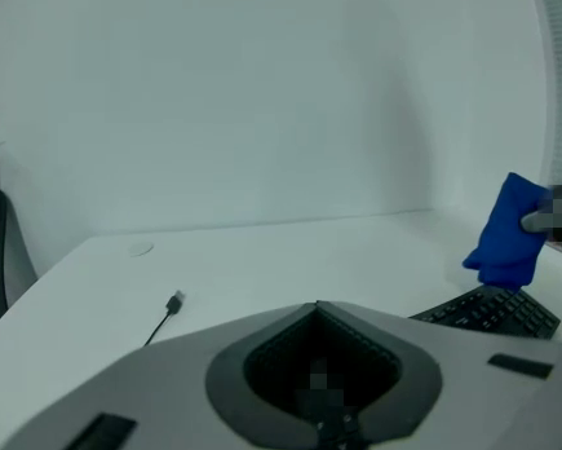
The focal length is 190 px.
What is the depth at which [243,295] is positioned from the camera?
0.269 m

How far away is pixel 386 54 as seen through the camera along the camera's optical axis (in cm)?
34.6

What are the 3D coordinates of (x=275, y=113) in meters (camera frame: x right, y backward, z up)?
(-0.018, -0.390, 0.244)

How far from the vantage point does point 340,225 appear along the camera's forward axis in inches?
18.04

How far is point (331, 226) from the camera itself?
0.452 metres

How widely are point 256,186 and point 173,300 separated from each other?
28.9cm

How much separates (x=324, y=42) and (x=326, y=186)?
355mm

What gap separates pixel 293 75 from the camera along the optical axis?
36.0 centimetres

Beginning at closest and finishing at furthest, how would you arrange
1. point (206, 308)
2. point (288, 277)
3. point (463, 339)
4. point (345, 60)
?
1. point (463, 339)
2. point (206, 308)
3. point (288, 277)
4. point (345, 60)

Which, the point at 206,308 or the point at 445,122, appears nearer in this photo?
the point at 206,308

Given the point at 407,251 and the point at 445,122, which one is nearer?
the point at 407,251

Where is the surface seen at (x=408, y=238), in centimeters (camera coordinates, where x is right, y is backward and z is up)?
(28.2, -37.6, -3.5)

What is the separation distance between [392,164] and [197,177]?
0.497 meters

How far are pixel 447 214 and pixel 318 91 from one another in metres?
0.542

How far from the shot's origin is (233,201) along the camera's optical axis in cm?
45.2

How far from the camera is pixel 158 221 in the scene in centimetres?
44.8

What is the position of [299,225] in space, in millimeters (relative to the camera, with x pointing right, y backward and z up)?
(43, -469, -2)

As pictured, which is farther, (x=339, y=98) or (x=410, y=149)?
(x=410, y=149)

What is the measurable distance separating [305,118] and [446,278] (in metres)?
0.430

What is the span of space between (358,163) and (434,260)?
0.292 m

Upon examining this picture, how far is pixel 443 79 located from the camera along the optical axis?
0.374m

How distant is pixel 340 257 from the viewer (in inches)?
13.28

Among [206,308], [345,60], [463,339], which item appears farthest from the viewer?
[345,60]
